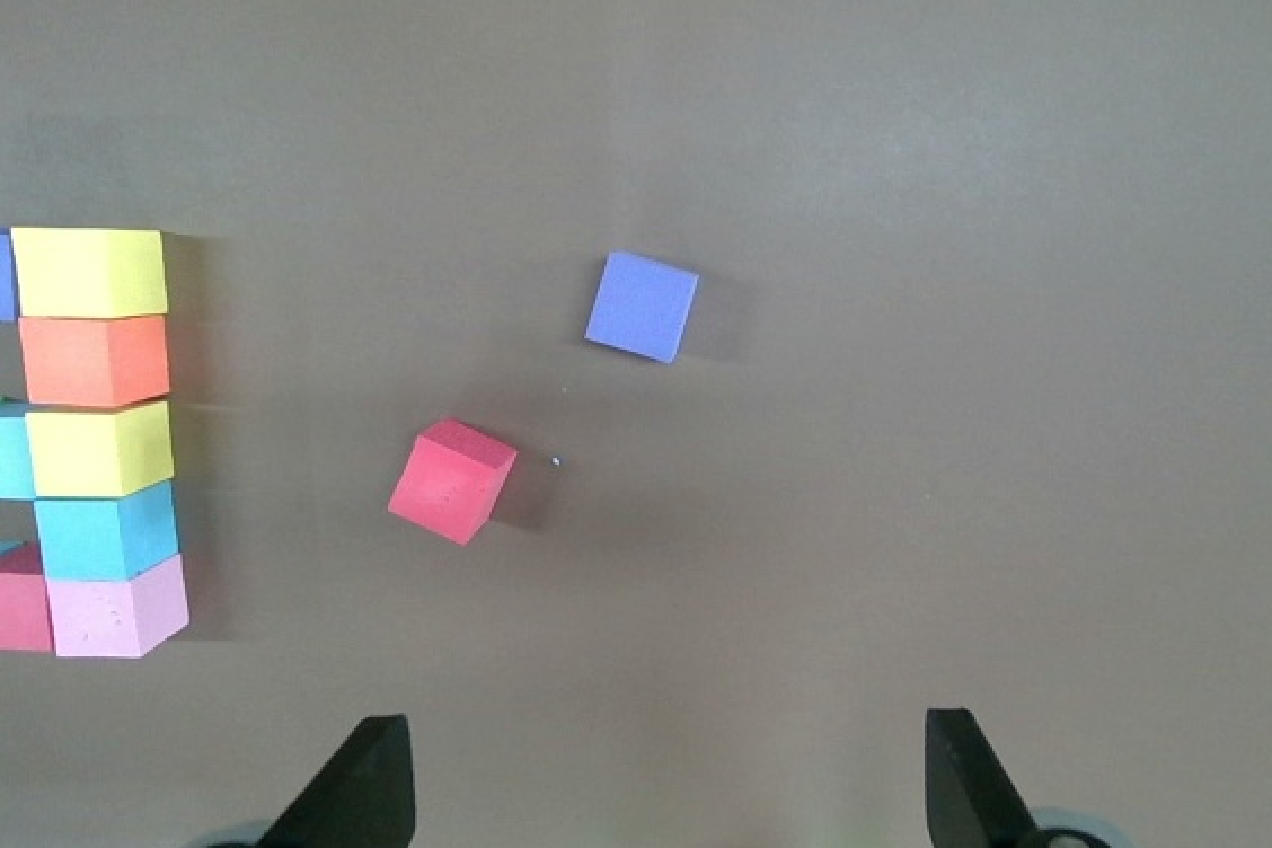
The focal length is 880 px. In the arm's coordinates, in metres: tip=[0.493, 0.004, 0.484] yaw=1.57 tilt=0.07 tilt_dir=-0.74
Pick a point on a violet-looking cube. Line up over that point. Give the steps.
Violet-looking cube: at (643, 298)
Going straight down, the gripper lands at: (738, 377)
Offset right in the image: about -0.060 m
Offset up in the image: about 0.061 m
Image right, in the arm's axes = (cos(yaw), sin(yaw)) = (cos(1.57), sin(1.57)) = (0.001, 1.000)
Image up, in the arm's axes = (-sin(yaw), cos(yaw)) = (-1.000, 0.001)
Move = offset right * image right + offset up * image up = -0.060 * (0.001, 1.000) + 0.061 * (-1.000, 0.001) = (-0.061, -0.060) m
Target = tip + move = (0.493, 0.004) + (-0.061, -0.060) = (0.432, -0.056) m
Length of the move = sqrt((-0.061)^2 + (-0.060)^2) = 0.086 m
Lined up before the move (within 0.02 m)? 0.086 >= 0.02, so no
